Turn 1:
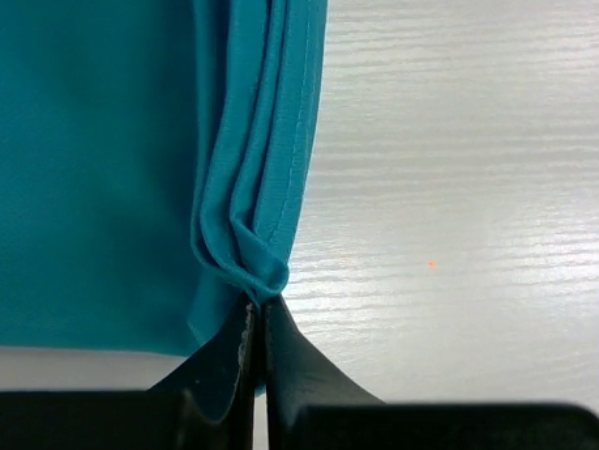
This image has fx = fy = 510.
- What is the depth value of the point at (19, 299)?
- 16.1cm
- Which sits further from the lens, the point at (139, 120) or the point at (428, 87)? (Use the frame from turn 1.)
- The point at (428, 87)
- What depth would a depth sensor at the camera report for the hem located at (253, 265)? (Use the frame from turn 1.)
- 14.3cm
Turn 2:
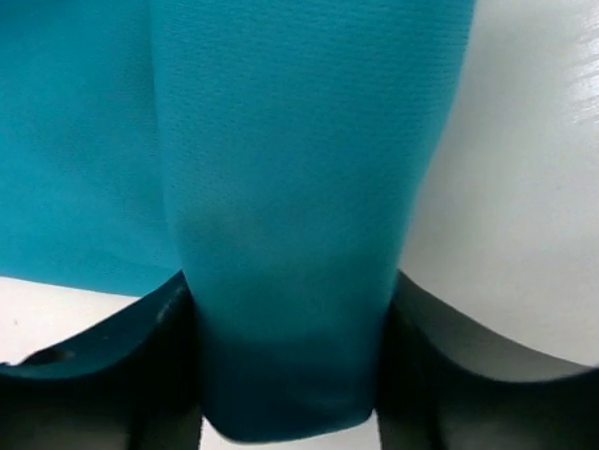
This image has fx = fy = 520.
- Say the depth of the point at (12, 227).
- 19.7cm
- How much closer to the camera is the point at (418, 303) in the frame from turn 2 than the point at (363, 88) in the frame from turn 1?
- 8.2cm
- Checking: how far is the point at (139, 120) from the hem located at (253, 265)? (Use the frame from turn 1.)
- 6.4cm
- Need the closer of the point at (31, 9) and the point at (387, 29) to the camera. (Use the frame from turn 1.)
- The point at (31, 9)
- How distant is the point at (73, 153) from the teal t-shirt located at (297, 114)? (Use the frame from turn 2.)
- 10.9cm
